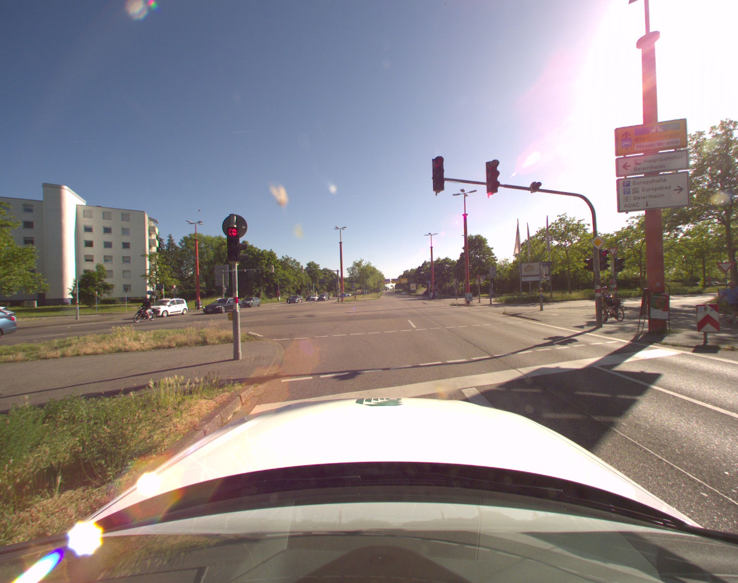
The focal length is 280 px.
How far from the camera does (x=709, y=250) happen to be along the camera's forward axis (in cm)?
2326

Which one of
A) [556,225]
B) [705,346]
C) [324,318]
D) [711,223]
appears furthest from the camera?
[556,225]

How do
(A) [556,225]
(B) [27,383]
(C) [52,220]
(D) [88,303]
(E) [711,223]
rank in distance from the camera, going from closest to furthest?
(B) [27,383] < (E) [711,223] < (A) [556,225] < (D) [88,303] < (C) [52,220]

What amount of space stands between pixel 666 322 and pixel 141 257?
245 ft

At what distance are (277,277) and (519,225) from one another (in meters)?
54.2

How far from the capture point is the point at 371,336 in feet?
33.0

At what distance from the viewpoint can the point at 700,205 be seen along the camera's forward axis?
21.8 meters

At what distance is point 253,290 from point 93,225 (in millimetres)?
30156

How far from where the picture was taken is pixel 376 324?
13.7 metres

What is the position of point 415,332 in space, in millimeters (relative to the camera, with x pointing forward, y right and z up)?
(10966, 1847, -1570)

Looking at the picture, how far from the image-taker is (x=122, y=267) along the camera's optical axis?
56248 millimetres

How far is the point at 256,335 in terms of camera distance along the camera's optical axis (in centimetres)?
1028

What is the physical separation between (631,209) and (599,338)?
15.3ft

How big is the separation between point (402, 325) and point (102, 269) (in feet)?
182

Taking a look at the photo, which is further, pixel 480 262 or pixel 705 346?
pixel 480 262

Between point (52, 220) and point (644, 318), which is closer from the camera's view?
point (644, 318)

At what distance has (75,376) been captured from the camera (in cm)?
588

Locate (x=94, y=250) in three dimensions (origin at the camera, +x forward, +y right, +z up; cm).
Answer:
(5429, -5177, 754)

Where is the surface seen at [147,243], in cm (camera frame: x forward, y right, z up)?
(6050, -4671, 1002)

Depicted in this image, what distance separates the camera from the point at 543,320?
1379cm

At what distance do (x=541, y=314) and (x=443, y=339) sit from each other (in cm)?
1046

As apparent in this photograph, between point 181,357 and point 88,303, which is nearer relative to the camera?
point 181,357

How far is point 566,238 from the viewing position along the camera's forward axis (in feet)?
118
